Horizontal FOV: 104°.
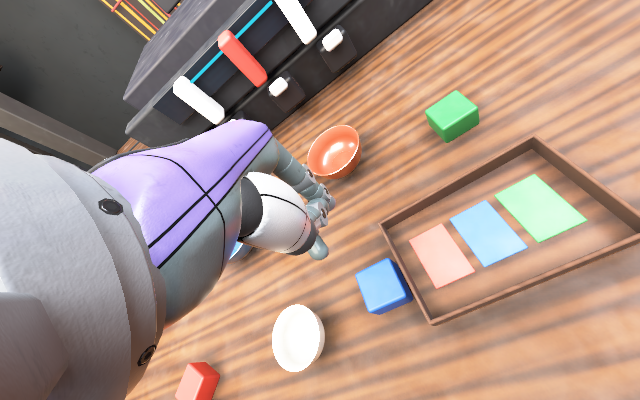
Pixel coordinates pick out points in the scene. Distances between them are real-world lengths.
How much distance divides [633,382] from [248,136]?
334 millimetres

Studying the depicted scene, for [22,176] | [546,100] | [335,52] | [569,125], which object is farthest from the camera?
[335,52]

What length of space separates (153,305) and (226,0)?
661 mm

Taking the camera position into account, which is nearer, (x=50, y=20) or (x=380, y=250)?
(x=380, y=250)

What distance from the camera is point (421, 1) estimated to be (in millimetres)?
504

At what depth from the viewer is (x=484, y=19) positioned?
0.423 meters

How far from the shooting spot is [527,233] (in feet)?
0.871

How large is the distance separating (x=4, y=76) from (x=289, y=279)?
334.2 cm

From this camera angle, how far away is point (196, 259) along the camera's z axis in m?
0.062

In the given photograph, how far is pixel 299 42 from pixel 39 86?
10.179 feet

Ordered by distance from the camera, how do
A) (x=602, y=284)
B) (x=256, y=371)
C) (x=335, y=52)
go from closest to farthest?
(x=602, y=284) < (x=256, y=371) < (x=335, y=52)

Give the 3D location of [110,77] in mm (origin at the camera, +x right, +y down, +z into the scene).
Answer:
(-1937, -1133, 2348)

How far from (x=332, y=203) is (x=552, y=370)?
243 mm

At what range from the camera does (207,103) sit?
0.495 metres

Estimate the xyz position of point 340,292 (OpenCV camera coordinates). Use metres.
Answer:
(0.029, 0.131, 0.359)

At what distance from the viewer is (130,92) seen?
60.3 centimetres

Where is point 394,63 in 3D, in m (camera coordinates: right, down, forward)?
(0.146, -0.268, 0.498)

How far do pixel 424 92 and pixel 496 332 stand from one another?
358 millimetres

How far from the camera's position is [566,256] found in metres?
0.242

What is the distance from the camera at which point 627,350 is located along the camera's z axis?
205 millimetres

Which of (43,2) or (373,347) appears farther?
(43,2)

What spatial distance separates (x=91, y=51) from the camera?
85.54 inches

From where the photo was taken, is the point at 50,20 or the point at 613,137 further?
the point at 50,20
